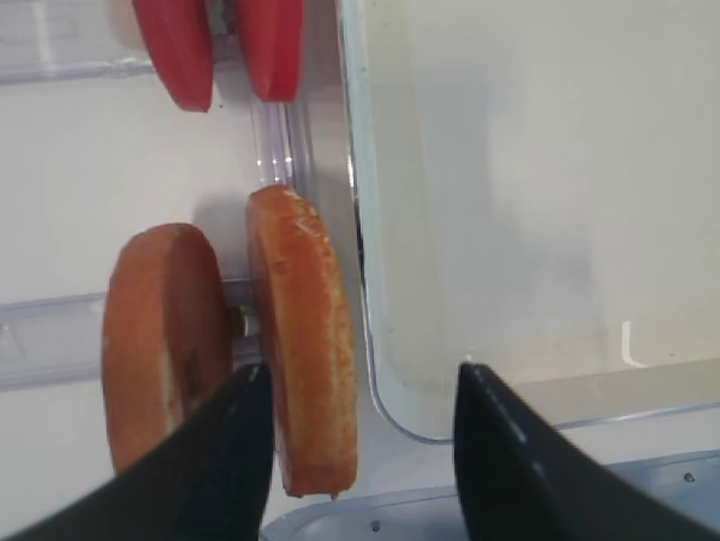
camera to the spot at pixel <49, 355> distance pls
[metres] Roughly is fine.
0.23
is the camera less than 0.5m away from the spot at pixel <619, 268>
yep
Is the spot at pixel <192, 280> less than 0.4m away from where the picture was taken?
yep
